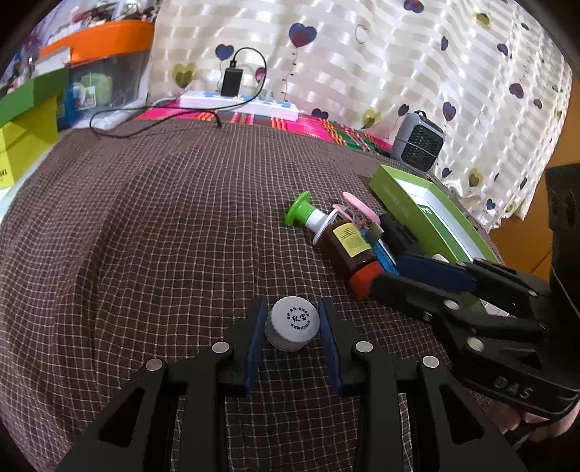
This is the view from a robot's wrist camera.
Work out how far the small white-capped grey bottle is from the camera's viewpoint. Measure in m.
0.107 metres
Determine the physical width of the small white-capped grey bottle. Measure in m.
0.030 metres
